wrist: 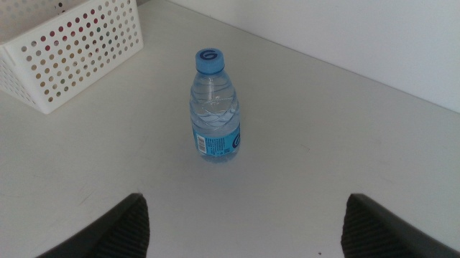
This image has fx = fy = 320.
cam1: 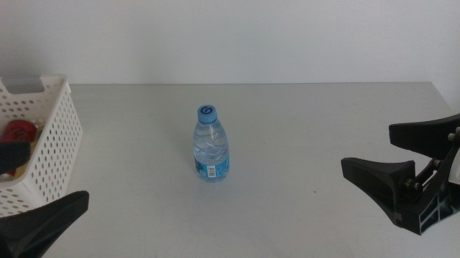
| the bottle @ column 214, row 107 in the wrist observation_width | 2 in |
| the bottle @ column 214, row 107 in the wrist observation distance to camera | 15 in |
